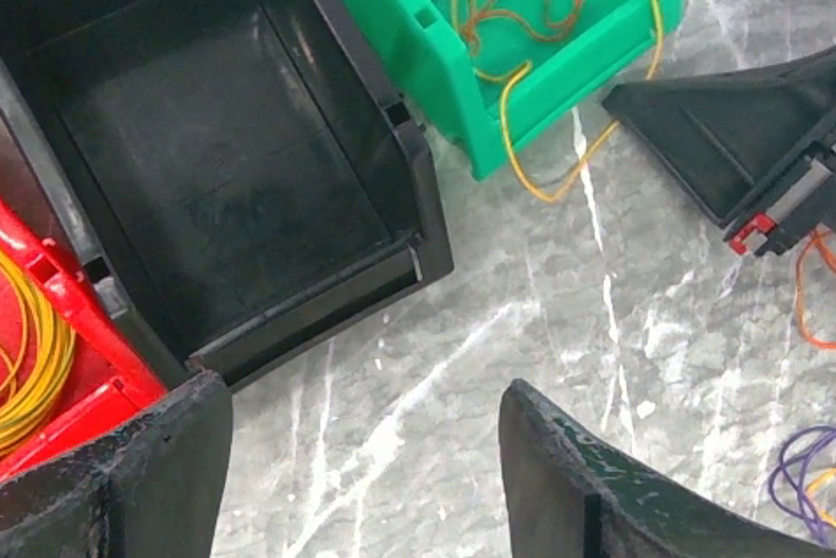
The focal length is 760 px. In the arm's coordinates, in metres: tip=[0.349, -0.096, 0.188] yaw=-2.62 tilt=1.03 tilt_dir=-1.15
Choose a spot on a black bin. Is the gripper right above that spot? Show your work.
Black bin: at (175, 62)
Where the gripper would land: (310, 398)
Error right in the image ≈ -0.062 m
Error up in the image ≈ 0.144 m
Image right, in the arm's axes = (cos(yaw), sin(yaw)) = (cos(-2.62), sin(-2.62)) = (-0.867, -0.498)
Image up, in the arm's axes = (-sin(yaw), cos(yaw)) = (0.498, -0.867)
Move = error right × image right + error up × image up = -0.062 × (-0.867, -0.498) + 0.144 × (0.498, -0.867) = (0.125, -0.094) m
Goal = tip + move = (0.349, -0.096) + (0.125, -0.094) = (0.474, -0.190) m
Length of the move = √(0.125² + (-0.094)²) = 0.156 m
Lined up (within 0.02 m)? 0.156 ≥ 0.02, so no
